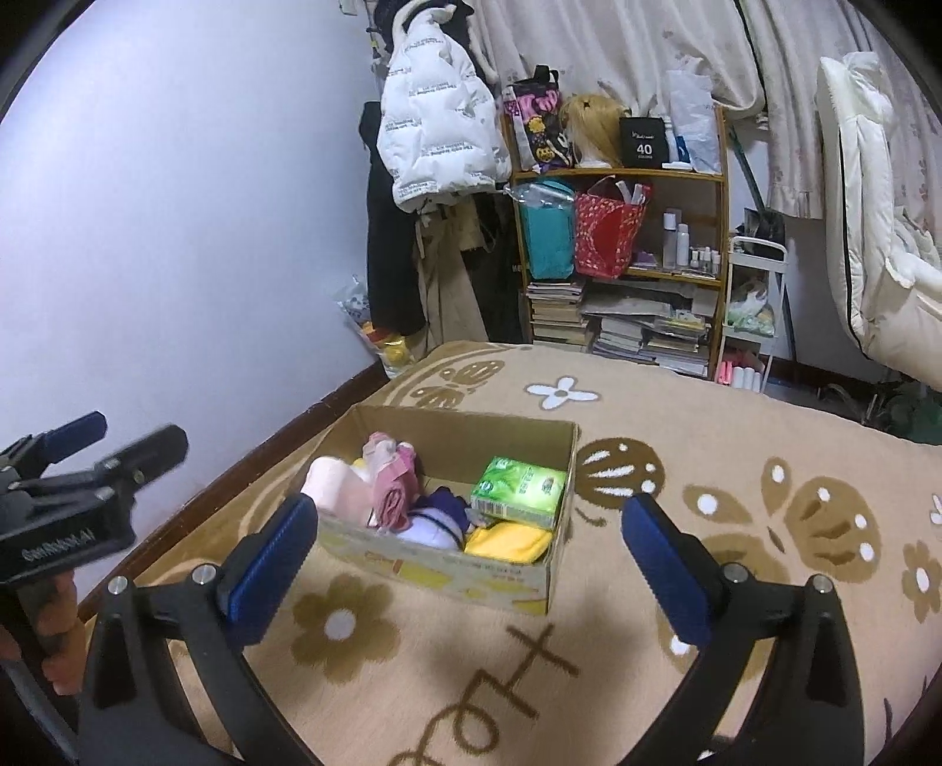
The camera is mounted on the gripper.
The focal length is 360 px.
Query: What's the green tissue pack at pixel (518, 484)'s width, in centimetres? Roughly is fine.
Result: 7 centimetres
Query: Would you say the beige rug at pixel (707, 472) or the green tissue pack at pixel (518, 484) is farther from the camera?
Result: the beige rug
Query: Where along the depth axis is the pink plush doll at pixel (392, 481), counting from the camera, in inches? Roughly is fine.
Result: 11 inches
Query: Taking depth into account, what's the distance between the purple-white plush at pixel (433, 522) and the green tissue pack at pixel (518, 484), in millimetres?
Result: 87 millimetres
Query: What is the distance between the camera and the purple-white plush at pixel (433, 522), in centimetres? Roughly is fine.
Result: 32 centimetres
